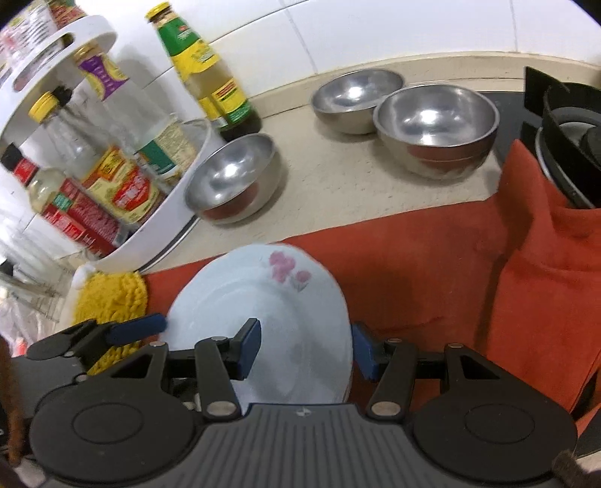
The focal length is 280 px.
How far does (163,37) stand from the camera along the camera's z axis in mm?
252

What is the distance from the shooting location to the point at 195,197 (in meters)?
0.298

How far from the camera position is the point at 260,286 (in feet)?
0.580

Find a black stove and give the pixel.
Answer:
[564, 124]

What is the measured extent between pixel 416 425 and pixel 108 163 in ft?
1.072

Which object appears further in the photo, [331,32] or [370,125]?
[331,32]

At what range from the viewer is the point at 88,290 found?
0.360 m

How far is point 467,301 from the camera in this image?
0.166m

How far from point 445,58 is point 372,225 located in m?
0.297

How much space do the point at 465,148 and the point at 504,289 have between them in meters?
0.103

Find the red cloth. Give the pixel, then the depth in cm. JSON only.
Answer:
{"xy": [451, 270], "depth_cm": 18.0}

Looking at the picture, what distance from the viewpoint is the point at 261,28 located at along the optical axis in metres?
0.301

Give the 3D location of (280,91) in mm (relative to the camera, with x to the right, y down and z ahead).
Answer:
(-36, -266, 385)

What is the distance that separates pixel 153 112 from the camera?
0.255m

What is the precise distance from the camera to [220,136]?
38.9 centimetres

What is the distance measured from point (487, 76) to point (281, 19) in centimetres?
30.9

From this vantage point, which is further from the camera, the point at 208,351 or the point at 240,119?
the point at 240,119

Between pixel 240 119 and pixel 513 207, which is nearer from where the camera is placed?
pixel 513 207

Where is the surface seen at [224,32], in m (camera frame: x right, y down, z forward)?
(-0.118, -0.343, 0.307)
